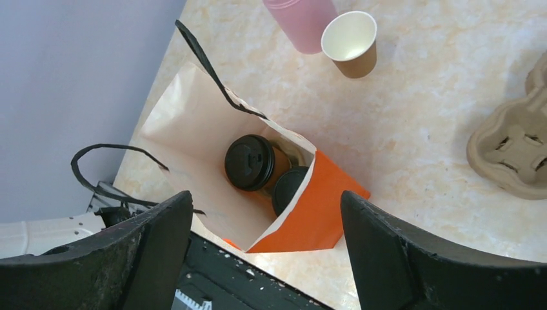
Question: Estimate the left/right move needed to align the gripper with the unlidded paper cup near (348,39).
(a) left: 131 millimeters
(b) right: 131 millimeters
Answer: (b) right: 131 millimeters

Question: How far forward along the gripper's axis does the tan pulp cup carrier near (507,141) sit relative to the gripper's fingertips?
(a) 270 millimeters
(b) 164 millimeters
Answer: (b) 164 millimeters

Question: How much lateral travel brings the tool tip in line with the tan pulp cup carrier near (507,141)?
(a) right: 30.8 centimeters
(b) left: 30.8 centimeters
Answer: (a) right: 30.8 centimeters

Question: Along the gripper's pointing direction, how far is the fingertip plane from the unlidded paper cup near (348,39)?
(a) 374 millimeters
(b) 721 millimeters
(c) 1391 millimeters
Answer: (a) 374 millimeters

